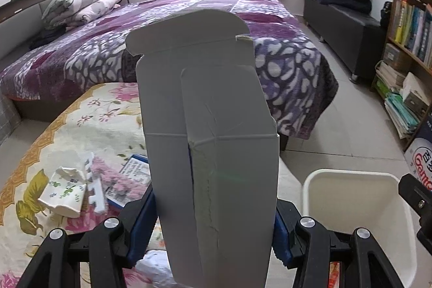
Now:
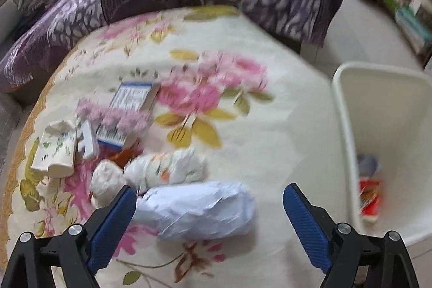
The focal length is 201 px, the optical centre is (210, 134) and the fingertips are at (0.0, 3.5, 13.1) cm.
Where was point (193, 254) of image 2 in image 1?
out of view
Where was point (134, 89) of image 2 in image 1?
[143, 164]
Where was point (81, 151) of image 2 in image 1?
[92, 205]
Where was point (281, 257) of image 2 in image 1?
out of view
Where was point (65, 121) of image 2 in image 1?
[77, 170]
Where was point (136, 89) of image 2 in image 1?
[145, 165]
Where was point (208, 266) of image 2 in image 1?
out of view
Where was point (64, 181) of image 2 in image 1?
[67, 220]
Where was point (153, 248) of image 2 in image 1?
out of view
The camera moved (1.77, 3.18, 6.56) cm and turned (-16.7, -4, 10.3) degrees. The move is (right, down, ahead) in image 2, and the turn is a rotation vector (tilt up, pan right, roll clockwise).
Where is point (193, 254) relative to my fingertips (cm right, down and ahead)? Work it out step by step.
Match in image 1: out of view, so can't triangulate
Depth ≈ 15.7 cm
Right of the camera ≈ -1.5 cm
Down from the camera ≈ 10.7 cm
From the fingertips = (right, down, depth) − fingertips = (-1.5, 10.7, 15.7) − (0.0, 3.5, 13.1) = (-1.5, 7.2, 2.6) cm
Would the fingertips close on that exact spot? no
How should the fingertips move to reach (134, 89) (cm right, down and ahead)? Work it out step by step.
Match in image 1: (143, 164)
Lens distortion: too large to triangulate
Depth ≈ 24.0 cm
Right of the camera ≈ -9.7 cm
Down from the camera ≈ -5.7 cm
From the fingertips = (right, down, depth) − fingertips = (-9.7, -5.7, 24.0) − (0.0, 3.5, 13.1) = (-9.7, -9.2, 10.9) cm
Would the fingertips close on that exact spot? no
